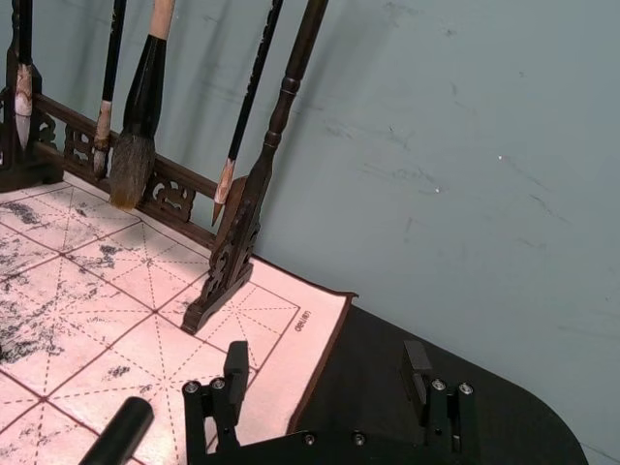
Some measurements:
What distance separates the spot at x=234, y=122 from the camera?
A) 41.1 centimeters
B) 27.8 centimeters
A) 41.1 centimeters
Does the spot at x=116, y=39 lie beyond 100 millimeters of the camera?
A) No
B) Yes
B) Yes
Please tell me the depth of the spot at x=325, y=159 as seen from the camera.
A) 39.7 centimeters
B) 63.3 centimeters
A) 39.7 centimeters
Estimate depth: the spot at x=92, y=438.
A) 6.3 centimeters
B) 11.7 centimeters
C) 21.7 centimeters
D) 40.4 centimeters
C) 21.7 centimeters
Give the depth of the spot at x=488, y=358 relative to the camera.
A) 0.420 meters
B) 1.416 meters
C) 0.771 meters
A) 0.420 meters
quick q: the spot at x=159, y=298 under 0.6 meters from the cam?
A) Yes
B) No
A) Yes
